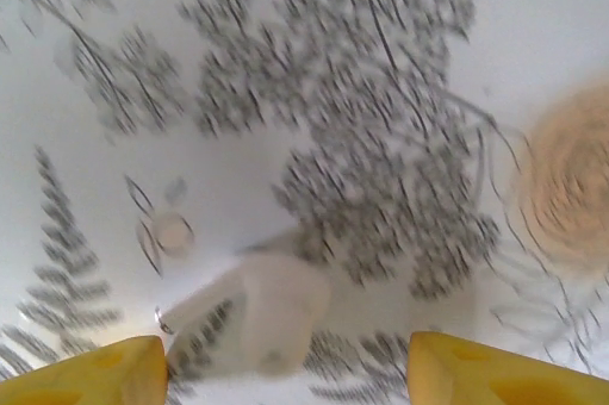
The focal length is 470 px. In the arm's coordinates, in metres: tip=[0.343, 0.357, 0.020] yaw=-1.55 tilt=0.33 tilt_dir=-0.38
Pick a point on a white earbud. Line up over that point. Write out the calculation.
White earbud: at (287, 293)
Where the gripper would land: (285, 347)
Offset right in the image ≈ 0.000 m
Offset up in the image ≈ 0.012 m
Image right, in the arm's axes = (cos(yaw), sin(yaw)) = (cos(-1.55), sin(-1.55)) = (0.021, -1.000)
Image up, in the arm's axes = (-sin(yaw), cos(yaw)) = (1.000, 0.021)
Move = offset right * image right + offset up * image up = 0.000 * (0.021, -1.000) + 0.012 * (1.000, 0.021) = (0.012, 0.000) m
Goal = tip + move = (0.343, 0.357) + (0.012, 0.000) = (0.355, 0.357) m
Length of the move = sqrt(0.012^2 + 0.000^2) = 0.012 m
Lined up before moving (within 0.02 m)? 0.012 < 0.02, so yes
